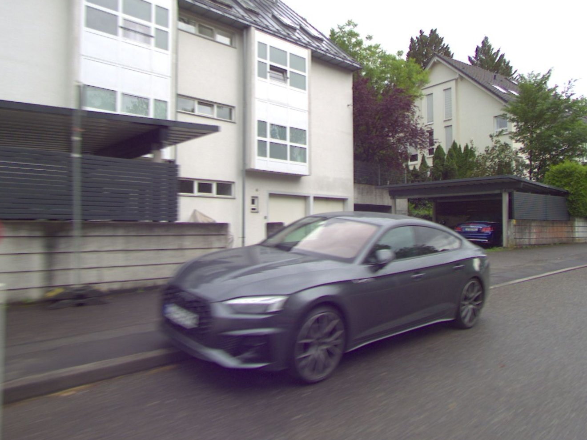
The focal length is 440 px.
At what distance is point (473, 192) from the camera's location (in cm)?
1828

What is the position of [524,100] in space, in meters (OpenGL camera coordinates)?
(12.99, 6.24, -24.00)

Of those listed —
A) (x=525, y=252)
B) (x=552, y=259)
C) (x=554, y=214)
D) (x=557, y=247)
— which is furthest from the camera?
(x=554, y=214)

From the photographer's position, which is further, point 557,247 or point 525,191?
point 525,191

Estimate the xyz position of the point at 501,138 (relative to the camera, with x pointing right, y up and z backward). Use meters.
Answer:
(12.67, 4.58, -25.83)

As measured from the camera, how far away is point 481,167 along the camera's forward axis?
27.9m

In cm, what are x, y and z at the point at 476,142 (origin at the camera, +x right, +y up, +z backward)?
(1135, 440, -2622)

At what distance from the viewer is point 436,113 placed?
3430 cm

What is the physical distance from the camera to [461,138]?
1294 inches

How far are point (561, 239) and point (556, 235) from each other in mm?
539

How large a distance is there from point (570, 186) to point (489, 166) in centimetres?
675

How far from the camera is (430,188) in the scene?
19.6 m

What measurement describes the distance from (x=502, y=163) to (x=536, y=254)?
13.2m

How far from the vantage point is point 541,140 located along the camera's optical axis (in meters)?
22.8

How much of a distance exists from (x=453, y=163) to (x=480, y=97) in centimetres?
795

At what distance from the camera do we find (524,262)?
12.2 meters

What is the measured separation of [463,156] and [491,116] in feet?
12.0

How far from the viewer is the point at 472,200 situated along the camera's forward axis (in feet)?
75.1

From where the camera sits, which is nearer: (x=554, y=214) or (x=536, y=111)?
(x=554, y=214)

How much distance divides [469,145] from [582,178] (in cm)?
1140

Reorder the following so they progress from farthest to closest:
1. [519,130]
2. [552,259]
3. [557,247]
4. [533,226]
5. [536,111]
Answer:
[519,130] → [536,111] → [533,226] → [557,247] → [552,259]

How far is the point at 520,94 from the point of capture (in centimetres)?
2398

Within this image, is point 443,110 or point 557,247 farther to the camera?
point 443,110
